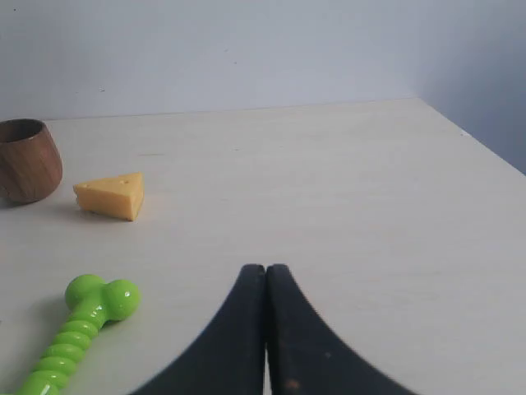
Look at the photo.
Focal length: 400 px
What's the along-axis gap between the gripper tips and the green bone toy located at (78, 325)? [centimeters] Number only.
13.5
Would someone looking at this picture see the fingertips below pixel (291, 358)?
no
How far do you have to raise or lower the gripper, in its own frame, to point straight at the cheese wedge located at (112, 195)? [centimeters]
down 8.6
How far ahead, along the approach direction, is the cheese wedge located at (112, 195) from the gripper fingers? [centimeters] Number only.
28.7
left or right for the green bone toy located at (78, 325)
left
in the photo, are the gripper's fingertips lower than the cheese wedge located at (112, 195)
yes
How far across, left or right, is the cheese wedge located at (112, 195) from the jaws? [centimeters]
left 15.2
